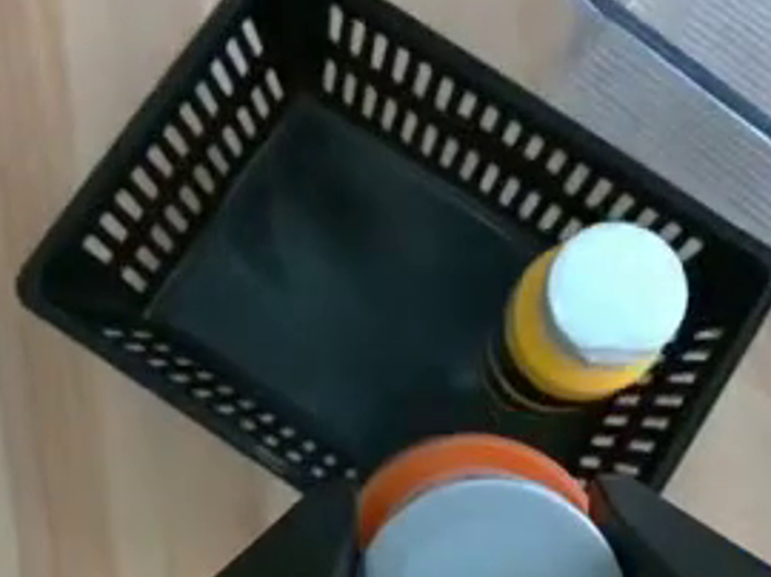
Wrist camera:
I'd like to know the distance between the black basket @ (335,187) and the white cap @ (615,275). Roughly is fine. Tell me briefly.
Close to 12 cm.

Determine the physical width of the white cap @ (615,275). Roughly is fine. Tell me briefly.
About 3 cm across.

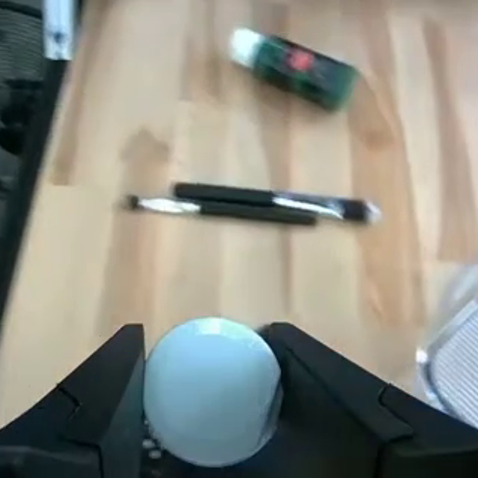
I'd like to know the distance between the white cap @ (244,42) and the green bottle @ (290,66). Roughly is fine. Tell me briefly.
Close to 4 cm.

